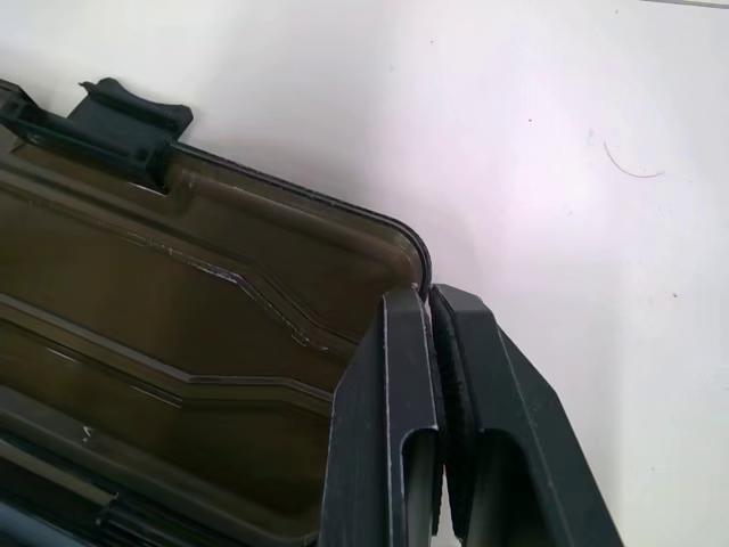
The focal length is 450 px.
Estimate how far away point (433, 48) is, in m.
0.139
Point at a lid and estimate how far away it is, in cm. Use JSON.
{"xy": [221, 267], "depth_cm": 12.2}
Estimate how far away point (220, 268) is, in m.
0.122
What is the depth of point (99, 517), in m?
0.092
